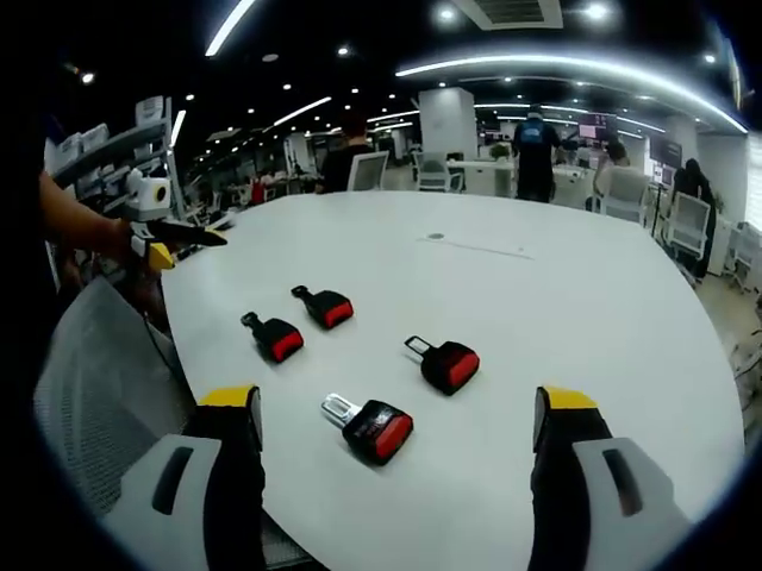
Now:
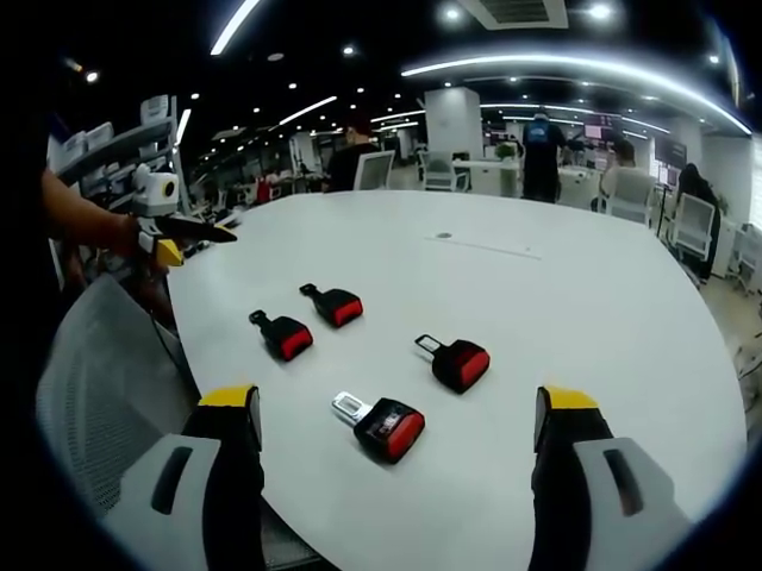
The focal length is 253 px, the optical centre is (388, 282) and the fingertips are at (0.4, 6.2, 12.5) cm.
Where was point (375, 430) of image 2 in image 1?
[363, 431]
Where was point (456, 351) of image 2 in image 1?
[445, 353]
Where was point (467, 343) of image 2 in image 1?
[456, 344]
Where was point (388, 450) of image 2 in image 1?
[376, 451]
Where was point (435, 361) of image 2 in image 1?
[424, 362]
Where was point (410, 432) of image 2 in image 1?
[398, 434]
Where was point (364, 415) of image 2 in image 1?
[353, 417]
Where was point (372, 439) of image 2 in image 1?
[360, 440]
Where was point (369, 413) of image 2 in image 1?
[358, 415]
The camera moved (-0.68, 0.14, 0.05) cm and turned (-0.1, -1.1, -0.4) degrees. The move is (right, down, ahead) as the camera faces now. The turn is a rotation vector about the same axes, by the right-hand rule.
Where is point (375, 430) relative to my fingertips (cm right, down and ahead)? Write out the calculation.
Same point in image 1: (363, 431)
Lens distortion: too large to triangulate
Depth by eye ≈ 18.0 cm
Right of the camera ≈ -1.1 cm
Down from the camera ≈ 12.0 cm
Offset = (right, down, depth) - fingertips = (-1.1, 12.0, 18.0) - (0.4, 6.2, 12.5) = (-1.5, 5.8, 5.5) cm
If I closed now, would that point be between the fingertips? no
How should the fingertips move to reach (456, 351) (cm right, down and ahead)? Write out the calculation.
Same point in image 1: (445, 353)
Lens distortion: small
With the camera's turn undone = (445, 353) rotated by (0.1, 1.1, 0.4) degrees = (450, 353)
Shift in x = 450 - 456 = -6 px, too small to triangulate
Depth by eye ≈ 25.0 cm
Right of the camera ≈ 7.1 cm
Down from the camera ≈ 7.2 cm
Offset = (right, down, depth) - fingertips = (7.1, 7.2, 25.0) - (0.4, 6.2, 12.5) = (6.7, 1.0, 12.5) cm
If I closed now, would that point be between the fingertips? no
